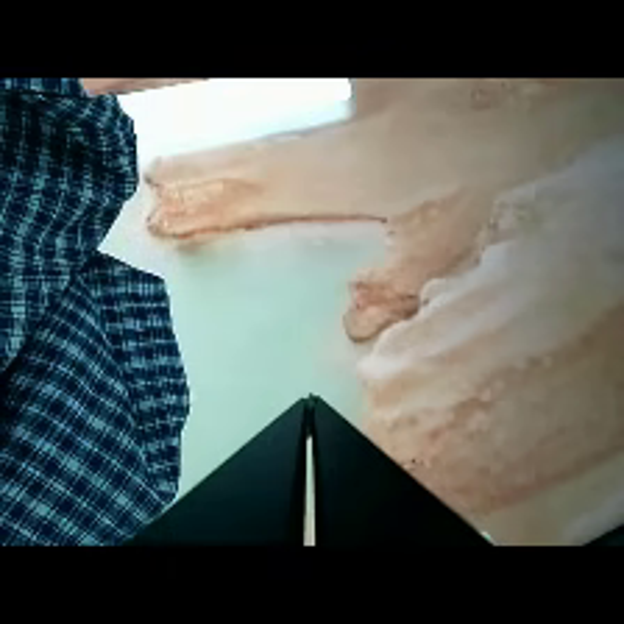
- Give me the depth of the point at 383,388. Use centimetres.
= 39.8
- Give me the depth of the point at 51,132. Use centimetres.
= 29.5
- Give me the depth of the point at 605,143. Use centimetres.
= 45.8
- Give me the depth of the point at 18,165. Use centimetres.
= 29.3
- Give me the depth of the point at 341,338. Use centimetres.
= 39.2
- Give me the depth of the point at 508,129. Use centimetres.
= 43.6
